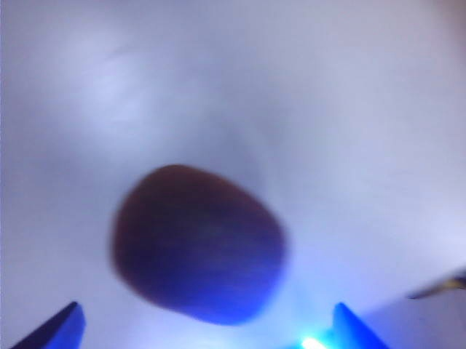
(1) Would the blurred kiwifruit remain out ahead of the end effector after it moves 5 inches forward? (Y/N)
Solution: N
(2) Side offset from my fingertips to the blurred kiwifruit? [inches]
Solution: 0.5 inches left
